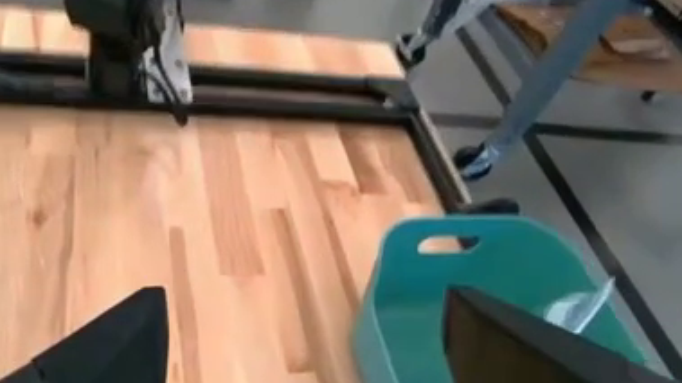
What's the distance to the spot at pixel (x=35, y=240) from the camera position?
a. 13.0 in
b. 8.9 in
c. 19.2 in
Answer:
c.
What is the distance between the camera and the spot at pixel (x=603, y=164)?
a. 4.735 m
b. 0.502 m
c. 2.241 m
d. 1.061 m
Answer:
c.
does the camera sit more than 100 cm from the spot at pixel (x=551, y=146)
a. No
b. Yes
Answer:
b.
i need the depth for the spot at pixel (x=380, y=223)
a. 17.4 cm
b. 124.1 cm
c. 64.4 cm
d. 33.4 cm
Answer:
c.
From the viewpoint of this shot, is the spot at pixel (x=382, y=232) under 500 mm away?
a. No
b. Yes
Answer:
a.
